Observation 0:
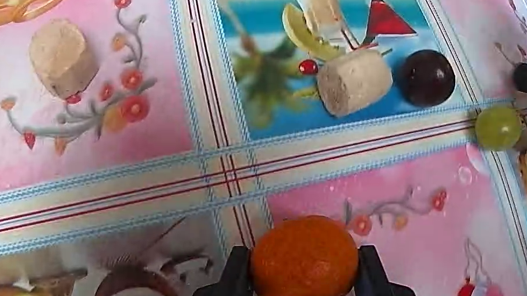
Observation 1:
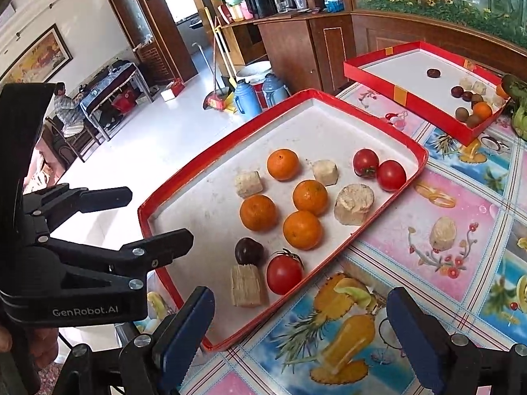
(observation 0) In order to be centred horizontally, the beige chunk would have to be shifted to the left.
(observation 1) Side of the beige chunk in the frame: right.
